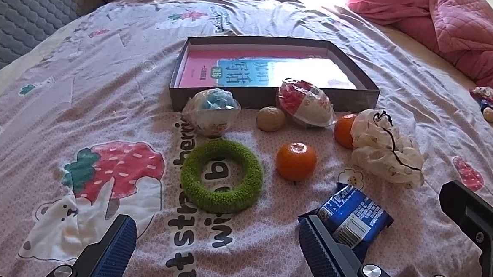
For the blue snack packet at (351, 219) to reach the location of the red wrapped egg at (304, 104), what distances along the camera's left/right, up/down and forward/back are needed? (in mm)
Answer: Left by 12 mm, up by 107 mm and forward by 91 mm.
Which side of the image would the white scrunchie move toward on its way to the red wrapped egg at (304, 104), the left or the right?
Answer: Left.
Is the blue wrapped egg at (210, 110) wider than 40 mm across?
Answer: Yep.
Taking the blue wrapped egg at (210, 110) as the fixed target, in which direction, right or left, must the red wrapped egg at (304, 104) travel within the frame?
Answer: Left.
Direction in the image for moving the red wrapped egg at (304, 104) to the white scrunchie? Answer up or down.
Answer: Down.
